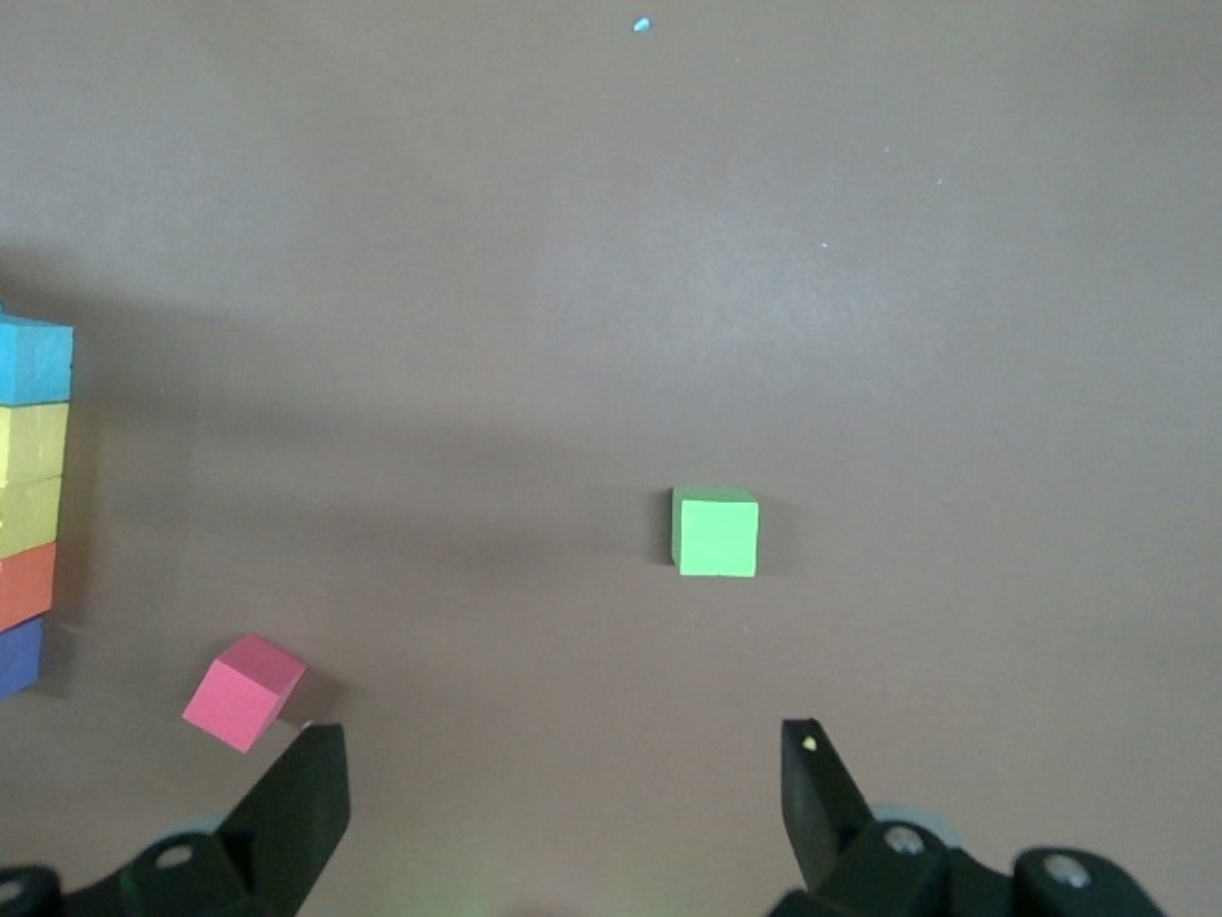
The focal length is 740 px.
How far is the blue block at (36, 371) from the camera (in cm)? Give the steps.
Actual size ≈ 6.4 cm
Endpoints: (36, 321), (36, 404)
Size in the image = 404 - 321 = 83 px
Distance = focal length * actual size / size in the image = 740 * 6.4 / 83 = 57.1 cm
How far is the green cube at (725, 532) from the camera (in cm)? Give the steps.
Actual size ≈ 6.4 cm
Endpoints: (673, 532), (757, 532)
Size in the image = 757 - 673 = 84 px
Distance = focal length * actual size / size in the image = 740 * 6.4 / 84 = 56.4 cm
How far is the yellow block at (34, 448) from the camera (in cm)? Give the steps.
Actual size ≈ 6.2 cm
Endpoints: (34, 405), (34, 480)
Size in the image = 480 - 405 = 75 px
Distance = focal length * actual size / size in the image = 740 * 6.2 / 75 = 61.2 cm
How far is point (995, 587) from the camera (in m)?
0.634
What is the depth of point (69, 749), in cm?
66.4
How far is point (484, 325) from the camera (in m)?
0.604
